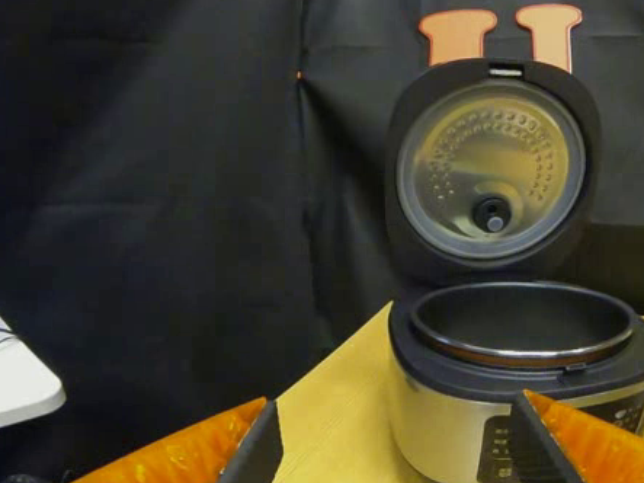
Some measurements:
[request] From where this photo was taken, how far away is the spot at pixel (314, 114)? No need to be exact.
[reply] 93 centimetres
[request] From where this photo was taken, how far away is the spot at pixel (375, 130)? No need to be exact.
[reply] 85 centimetres
[request] From where this photo was taken, how far away is the spot at pixel (572, 138)? No need to be exact.
[reply] 38 centimetres
[request] From where this photo was taken, how far away is the spot at pixel (60, 111)? No need to be exact.
[reply] 73 centimetres
[request] From where this photo was taken, how far away is the spot at pixel (314, 317)? No need to be exact.
[reply] 103 centimetres
[request] From where this photo was taken, how far away is the spot at pixel (67, 5)? No need to be exact.
[reply] 65 centimetres
